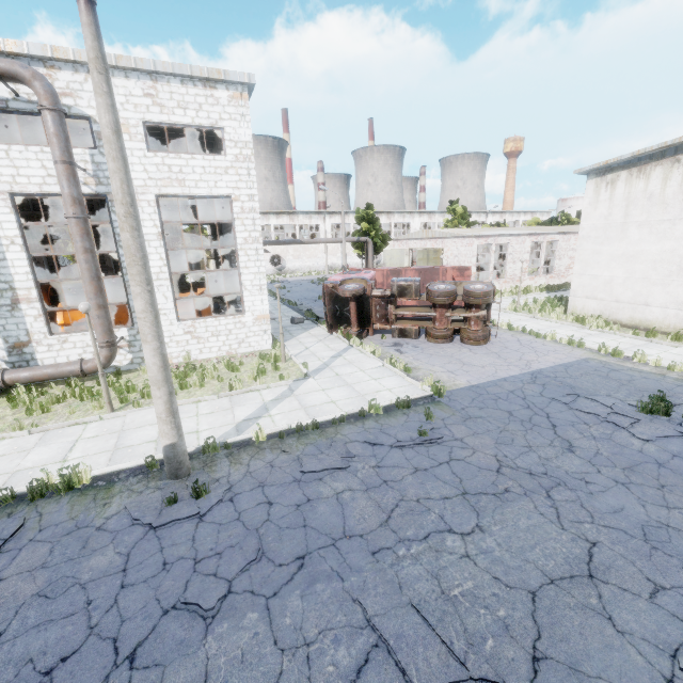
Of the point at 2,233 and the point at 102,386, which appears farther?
the point at 2,233

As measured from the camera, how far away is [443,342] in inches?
642

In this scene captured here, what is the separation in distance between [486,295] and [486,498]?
1031 cm

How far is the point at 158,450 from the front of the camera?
8.56 meters

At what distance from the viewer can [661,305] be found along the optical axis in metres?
16.3

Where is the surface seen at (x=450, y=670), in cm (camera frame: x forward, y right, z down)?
(395, 126, 381)

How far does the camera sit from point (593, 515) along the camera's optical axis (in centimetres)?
608

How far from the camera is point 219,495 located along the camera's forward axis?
6.87 meters

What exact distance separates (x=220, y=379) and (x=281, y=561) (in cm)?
834

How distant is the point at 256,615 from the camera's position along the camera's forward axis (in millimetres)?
4660

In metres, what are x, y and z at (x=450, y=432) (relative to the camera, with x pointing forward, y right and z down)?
(8.85, 2.84, 2.37)

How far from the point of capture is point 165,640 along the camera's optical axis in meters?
4.40

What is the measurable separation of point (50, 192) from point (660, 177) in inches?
998

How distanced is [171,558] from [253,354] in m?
10.7

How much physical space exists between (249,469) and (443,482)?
425 centimetres

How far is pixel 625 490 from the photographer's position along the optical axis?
6.65m

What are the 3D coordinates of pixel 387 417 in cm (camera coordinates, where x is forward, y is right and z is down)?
(973, 132, 217)

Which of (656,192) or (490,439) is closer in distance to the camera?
(490,439)

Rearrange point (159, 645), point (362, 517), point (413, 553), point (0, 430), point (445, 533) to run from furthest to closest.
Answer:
point (0, 430), point (362, 517), point (445, 533), point (413, 553), point (159, 645)

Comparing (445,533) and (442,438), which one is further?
(442,438)

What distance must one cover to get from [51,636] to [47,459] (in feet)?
17.0

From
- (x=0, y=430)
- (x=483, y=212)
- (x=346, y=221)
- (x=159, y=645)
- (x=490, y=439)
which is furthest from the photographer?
(x=483, y=212)

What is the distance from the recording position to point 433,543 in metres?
5.65
